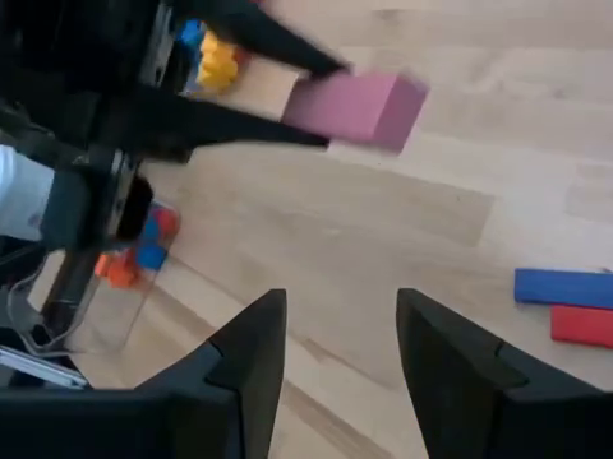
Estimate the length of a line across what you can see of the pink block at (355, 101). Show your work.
Real size: about 2.5 cm
Endpoints: (343, 140), (365, 73)
Size in pixels = sqrt((365 - 343)^2 + (140 - 73)^2) = 71 px
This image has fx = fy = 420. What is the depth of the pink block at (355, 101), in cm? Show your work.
Distance = focal length * real size / size in pixels = 420 * 2.5 / 71 = 14.8 cm
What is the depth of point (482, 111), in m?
0.382
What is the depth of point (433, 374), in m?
0.080
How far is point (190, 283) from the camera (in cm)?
54.5
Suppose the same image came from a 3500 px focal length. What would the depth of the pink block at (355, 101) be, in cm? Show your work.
Distance = focal length * real size / size in pixels = 3500 * 2.5 / 71 = 123.2 cm
